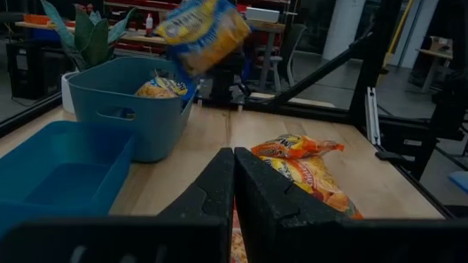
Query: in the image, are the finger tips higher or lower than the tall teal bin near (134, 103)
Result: Lower
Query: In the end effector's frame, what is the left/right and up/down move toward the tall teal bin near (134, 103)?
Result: 12.3 cm to the left, then 7.3 cm down
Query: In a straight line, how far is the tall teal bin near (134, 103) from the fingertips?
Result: Approximately 33.1 cm
